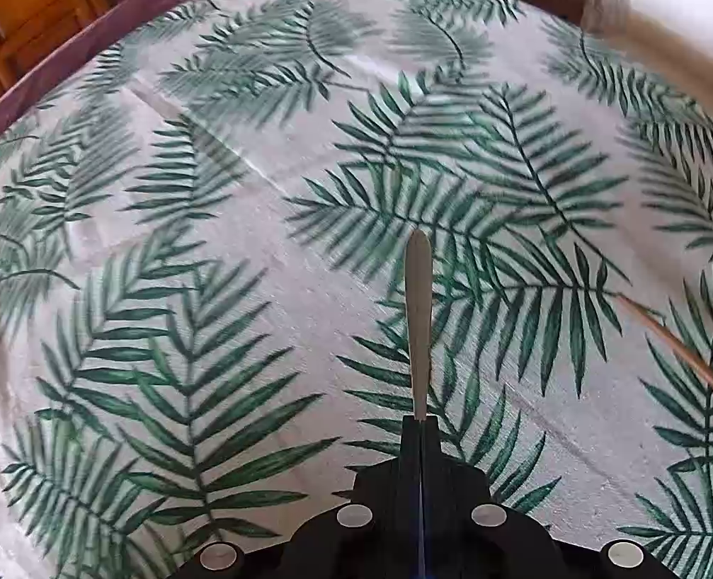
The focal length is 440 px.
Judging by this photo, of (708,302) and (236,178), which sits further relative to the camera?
(236,178)

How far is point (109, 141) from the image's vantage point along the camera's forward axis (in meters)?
0.27

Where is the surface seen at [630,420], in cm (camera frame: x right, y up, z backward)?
(10.9, -5.2, -14.3)

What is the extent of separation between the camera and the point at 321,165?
0.22 m

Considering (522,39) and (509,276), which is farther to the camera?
(522,39)

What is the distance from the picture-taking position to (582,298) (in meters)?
0.17

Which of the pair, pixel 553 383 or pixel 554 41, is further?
pixel 554 41

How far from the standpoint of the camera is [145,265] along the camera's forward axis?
20.5 centimetres

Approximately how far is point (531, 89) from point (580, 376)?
7.55 inches

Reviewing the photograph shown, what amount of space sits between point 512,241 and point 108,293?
202 mm

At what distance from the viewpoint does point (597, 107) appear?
0.24m

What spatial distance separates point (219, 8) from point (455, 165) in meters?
0.33

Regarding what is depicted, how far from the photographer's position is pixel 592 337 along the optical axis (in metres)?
0.16

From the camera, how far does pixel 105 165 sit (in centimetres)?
25.2

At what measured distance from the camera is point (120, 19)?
672 mm

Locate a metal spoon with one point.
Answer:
(418, 328)

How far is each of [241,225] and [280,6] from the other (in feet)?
0.88

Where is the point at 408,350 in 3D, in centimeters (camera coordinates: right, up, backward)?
(2.0, -2.4, -17.0)
